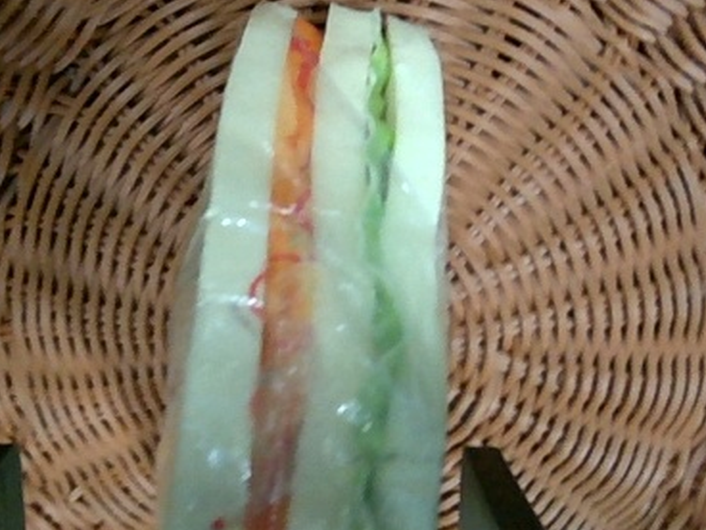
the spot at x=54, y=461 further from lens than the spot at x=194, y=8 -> yes
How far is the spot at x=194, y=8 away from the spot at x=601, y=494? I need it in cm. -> The distance from the spot at x=194, y=8 to the spot at x=601, y=494 is 18.4 cm.
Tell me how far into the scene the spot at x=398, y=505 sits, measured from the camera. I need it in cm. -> Looking through the camera, the spot at x=398, y=505 is about 12.9 cm away.
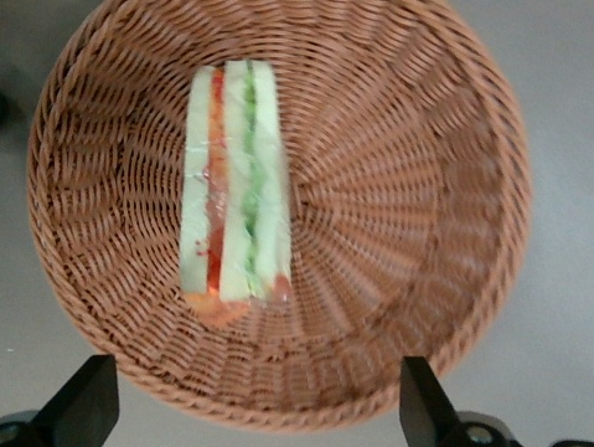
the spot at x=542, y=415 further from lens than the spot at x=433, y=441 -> yes
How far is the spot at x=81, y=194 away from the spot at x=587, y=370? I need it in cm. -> The distance from the spot at x=81, y=194 to the spot at x=587, y=370 is 37.3 cm.
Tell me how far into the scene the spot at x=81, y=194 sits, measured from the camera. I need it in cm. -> Looking through the camera, the spot at x=81, y=194 is about 30.4 cm away.
